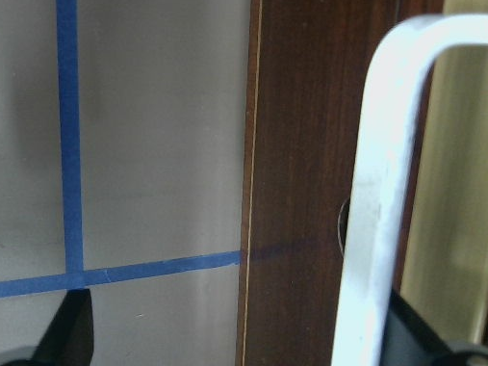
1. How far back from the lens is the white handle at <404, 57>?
4.4 in
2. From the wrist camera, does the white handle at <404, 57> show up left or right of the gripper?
Right
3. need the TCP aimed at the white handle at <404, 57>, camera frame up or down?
Up
